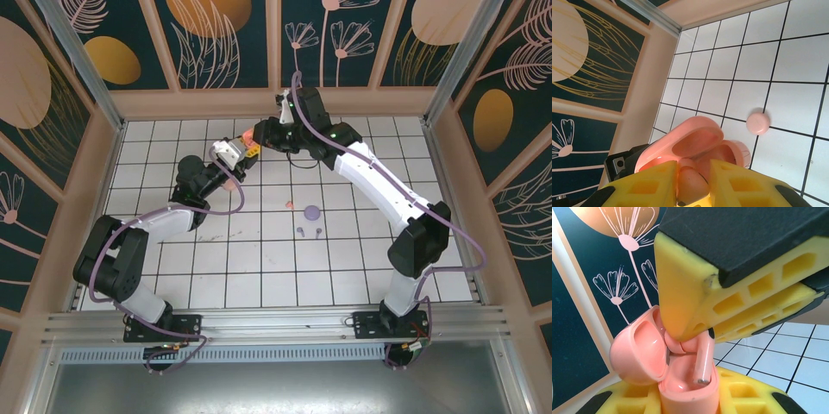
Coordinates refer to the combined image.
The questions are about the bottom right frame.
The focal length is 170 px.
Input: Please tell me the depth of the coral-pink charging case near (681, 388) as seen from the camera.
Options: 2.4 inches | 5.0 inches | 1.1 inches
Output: 2.4 inches
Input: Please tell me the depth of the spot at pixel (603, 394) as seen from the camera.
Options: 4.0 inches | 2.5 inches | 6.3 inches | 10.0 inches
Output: 2.5 inches
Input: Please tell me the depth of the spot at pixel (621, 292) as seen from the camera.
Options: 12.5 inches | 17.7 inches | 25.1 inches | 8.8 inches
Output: 17.7 inches
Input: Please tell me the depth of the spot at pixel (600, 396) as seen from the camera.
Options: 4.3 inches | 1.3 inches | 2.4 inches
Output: 2.4 inches
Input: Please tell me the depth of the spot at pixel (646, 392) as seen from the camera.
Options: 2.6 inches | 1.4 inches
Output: 2.6 inches
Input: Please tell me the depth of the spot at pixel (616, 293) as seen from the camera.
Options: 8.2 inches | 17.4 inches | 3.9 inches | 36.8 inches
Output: 17.4 inches
